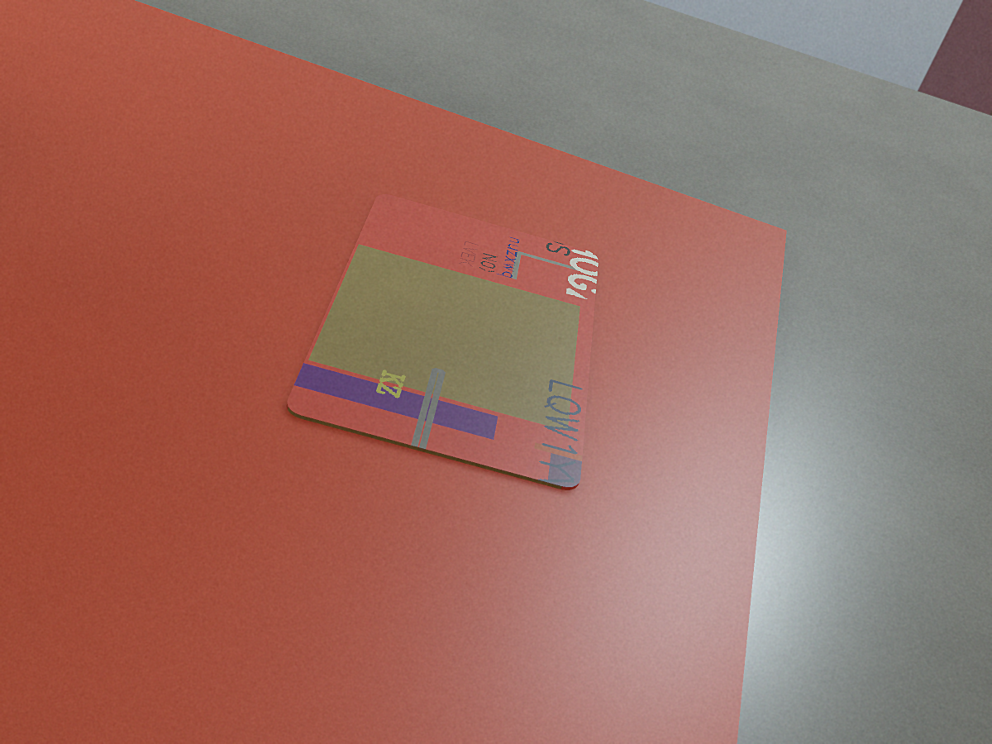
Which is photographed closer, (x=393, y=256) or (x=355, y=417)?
(x=355, y=417)

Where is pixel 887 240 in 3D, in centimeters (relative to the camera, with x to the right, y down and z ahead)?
(11.2, -3.8, 33.1)

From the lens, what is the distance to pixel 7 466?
0.177 m

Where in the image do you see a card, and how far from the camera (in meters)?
[457,344], 0.231 meters

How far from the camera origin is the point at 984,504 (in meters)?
0.239

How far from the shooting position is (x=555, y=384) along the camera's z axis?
0.749 feet

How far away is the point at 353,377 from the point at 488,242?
65 millimetres

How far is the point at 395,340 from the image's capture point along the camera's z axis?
0.226 m

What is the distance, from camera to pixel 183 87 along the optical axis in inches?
11.44

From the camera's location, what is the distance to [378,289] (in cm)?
23.9

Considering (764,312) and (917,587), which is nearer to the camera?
(917,587)

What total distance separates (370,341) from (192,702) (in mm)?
88

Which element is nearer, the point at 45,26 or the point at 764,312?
the point at 764,312

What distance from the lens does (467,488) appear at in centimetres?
19.9

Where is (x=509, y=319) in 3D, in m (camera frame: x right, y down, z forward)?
(0.003, -0.011, 0.243)

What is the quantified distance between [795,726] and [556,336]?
9.5cm

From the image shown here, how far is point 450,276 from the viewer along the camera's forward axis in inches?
9.84

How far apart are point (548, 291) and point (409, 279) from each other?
1.25 inches
